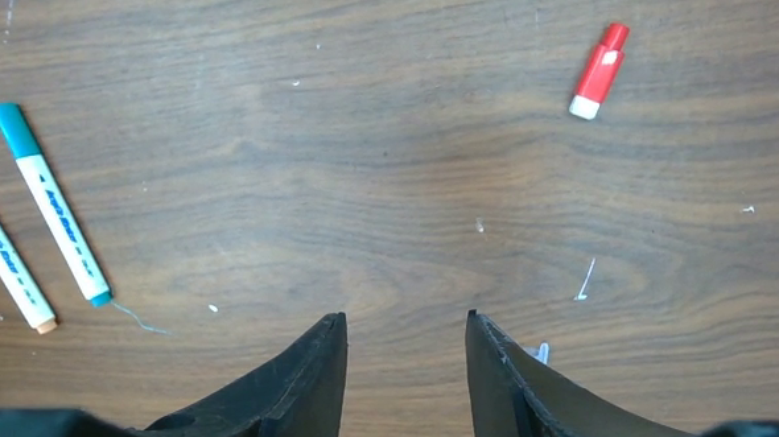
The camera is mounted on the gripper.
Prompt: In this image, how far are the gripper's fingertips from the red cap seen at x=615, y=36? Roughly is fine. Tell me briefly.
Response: approx 17 cm

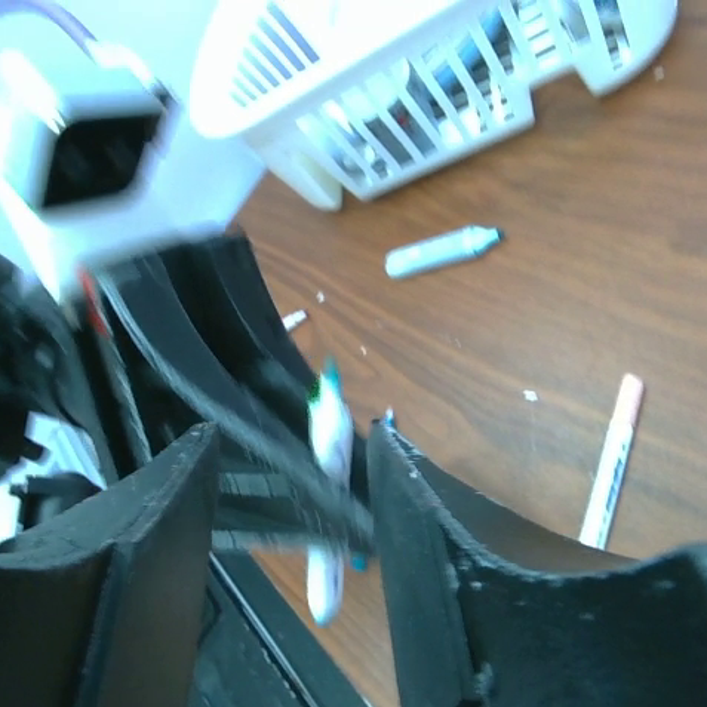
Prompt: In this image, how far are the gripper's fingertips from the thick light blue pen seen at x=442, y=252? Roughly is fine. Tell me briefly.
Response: approx 36 cm

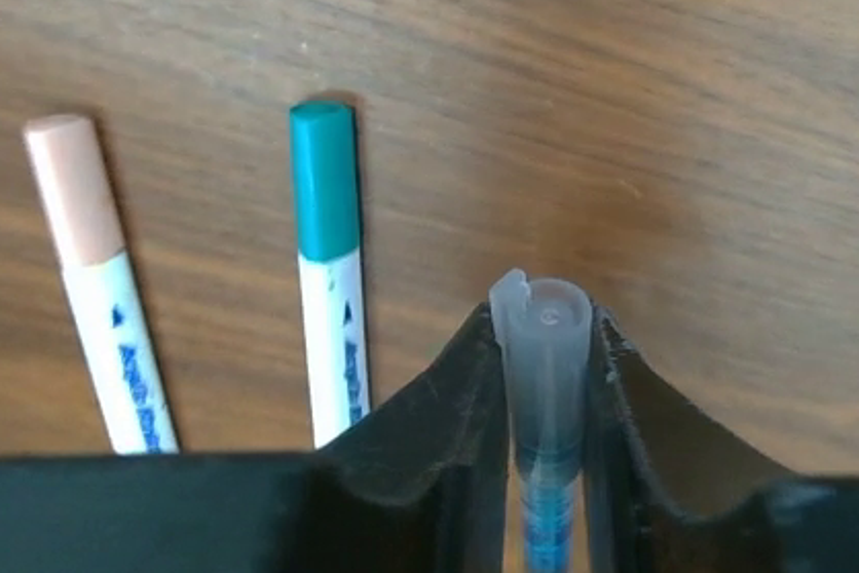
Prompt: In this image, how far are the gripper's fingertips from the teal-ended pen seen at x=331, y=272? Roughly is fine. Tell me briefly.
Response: approx 5 cm

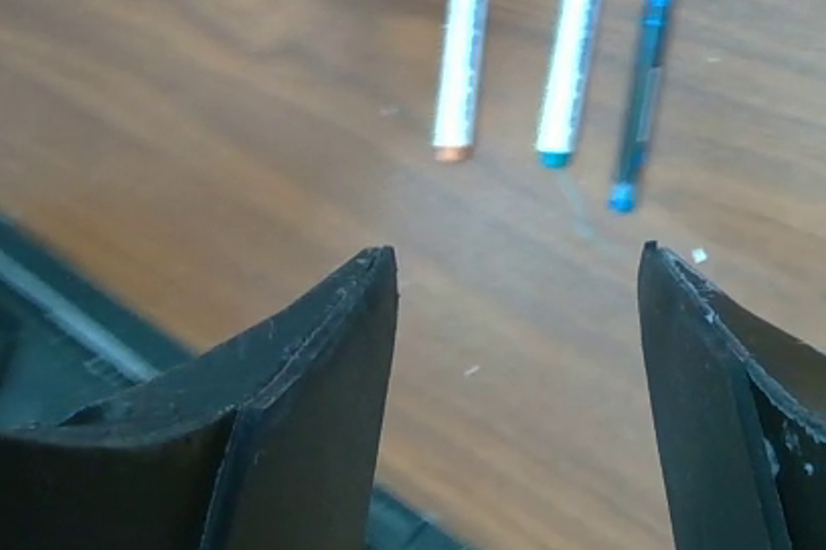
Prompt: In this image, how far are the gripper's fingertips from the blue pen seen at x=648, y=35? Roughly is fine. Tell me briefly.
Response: approx 19 cm

